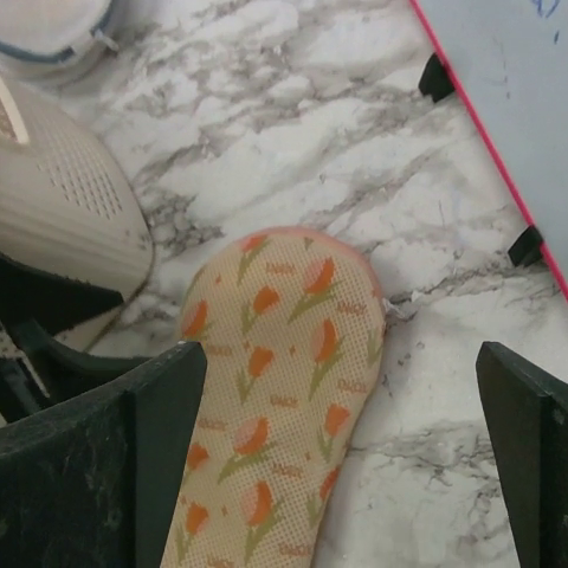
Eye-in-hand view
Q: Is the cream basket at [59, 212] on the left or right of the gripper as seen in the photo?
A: Left
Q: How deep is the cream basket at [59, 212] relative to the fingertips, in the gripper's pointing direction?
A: 0.214 m
